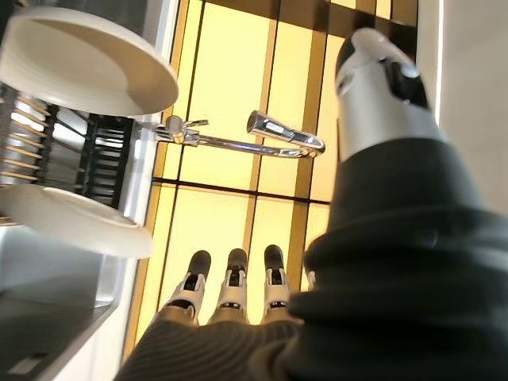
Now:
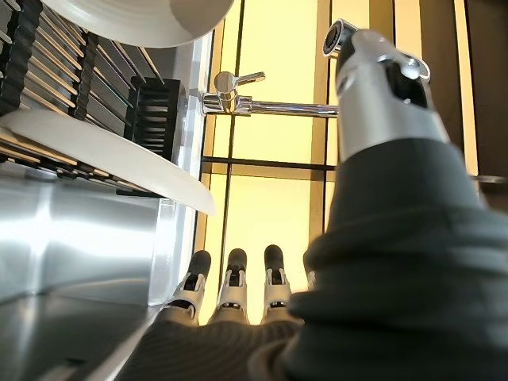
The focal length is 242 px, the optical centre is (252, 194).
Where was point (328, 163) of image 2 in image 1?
[259, 190]
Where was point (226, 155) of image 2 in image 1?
[175, 177]
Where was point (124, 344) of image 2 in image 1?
[74, 341]
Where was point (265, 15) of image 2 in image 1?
[222, 50]
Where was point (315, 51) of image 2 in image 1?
[261, 90]
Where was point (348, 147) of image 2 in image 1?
on the gripper
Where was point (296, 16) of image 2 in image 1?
[249, 56]
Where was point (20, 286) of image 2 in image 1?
out of view
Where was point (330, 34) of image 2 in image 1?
[253, 119]
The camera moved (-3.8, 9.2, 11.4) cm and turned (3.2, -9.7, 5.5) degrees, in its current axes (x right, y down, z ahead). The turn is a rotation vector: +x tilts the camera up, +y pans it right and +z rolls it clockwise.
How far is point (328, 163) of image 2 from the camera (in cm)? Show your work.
Same point in image 1: (259, 190)
Lens distortion: small
Without the rotation = (259, 190) rotated by (-3.2, 9.7, -5.5) degrees = (301, 201)
Parallax in y = 201 - 163 = 38 px
Pixels from centre = 201 - 194 = 7 px
Depth = (focal length * move down - pixels from centre * move ahead) / parallax = (242 * 9.2 - 7 * 11.4) / 38 = (2226.4 - 79.8) / 38 = 2146.6 / 38 = 56.5 cm
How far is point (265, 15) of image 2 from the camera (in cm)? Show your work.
Same point in image 1: (222, 50)
Lens distortion: small
Without the rotation = (222, 50) rotated by (-3.2, 9.7, -5.5) degrees = (251, 71)
Parallax in y = 71 - 15 = 56 px
Pixels from centre = 71 - 194 = -123 px
Depth = (focal length * move down - pixels from centre * move ahead) / parallax = (242 * 9.2 - (-123) * 11.4) / 56 = (2226.4 - (-1402.2)) / 56 = 3628.6 / 56 = 64.8 cm
